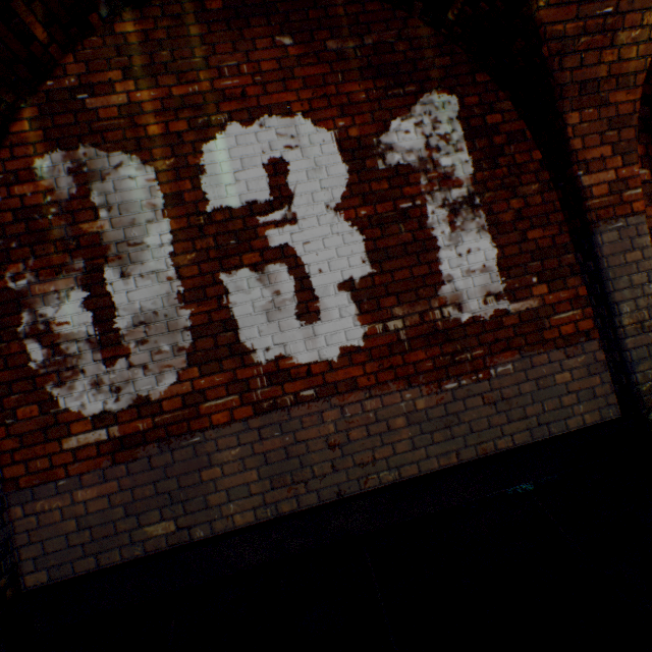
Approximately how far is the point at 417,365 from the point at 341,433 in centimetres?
78

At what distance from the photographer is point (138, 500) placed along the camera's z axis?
2287 mm

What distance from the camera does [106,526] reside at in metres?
2.26

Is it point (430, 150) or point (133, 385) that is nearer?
point (133, 385)

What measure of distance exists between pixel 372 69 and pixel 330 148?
758 millimetres

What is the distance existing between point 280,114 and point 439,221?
1507 millimetres

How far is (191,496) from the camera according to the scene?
232 centimetres

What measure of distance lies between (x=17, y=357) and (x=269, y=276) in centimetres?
183

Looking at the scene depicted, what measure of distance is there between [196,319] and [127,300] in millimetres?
500

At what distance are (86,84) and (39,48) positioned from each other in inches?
11.6

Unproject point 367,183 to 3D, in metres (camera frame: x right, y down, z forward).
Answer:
(0.33, -1.12, 2.58)

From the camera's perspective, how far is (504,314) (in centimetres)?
262

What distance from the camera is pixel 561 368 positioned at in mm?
2643

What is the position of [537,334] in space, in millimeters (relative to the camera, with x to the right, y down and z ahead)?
(1712, 70, 2641)

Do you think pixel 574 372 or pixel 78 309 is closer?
pixel 78 309

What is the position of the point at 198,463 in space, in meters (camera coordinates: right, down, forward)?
(-0.92, 0.98, 2.34)

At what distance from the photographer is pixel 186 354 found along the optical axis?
2.38 m

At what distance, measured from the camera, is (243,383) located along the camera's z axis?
2.40 meters

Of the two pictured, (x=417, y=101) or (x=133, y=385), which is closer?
(x=133, y=385)

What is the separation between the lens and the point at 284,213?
8.21 ft

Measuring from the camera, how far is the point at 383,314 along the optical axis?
8.30ft
